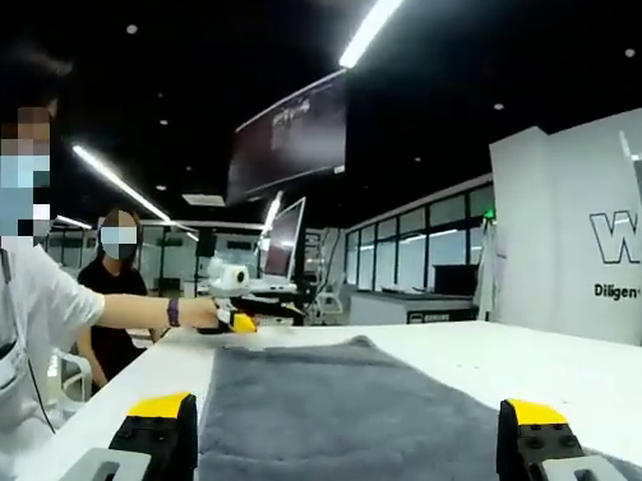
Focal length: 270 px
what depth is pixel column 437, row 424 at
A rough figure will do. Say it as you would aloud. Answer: twenty-two centimetres
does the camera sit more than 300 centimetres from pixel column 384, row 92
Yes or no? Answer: no
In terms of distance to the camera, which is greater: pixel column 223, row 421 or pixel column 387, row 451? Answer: pixel column 223, row 421
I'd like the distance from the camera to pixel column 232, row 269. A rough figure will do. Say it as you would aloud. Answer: fifty-one centimetres
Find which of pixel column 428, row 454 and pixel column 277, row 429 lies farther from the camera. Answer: pixel column 277, row 429
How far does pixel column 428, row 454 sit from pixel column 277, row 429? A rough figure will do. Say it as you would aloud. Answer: fifteen centimetres
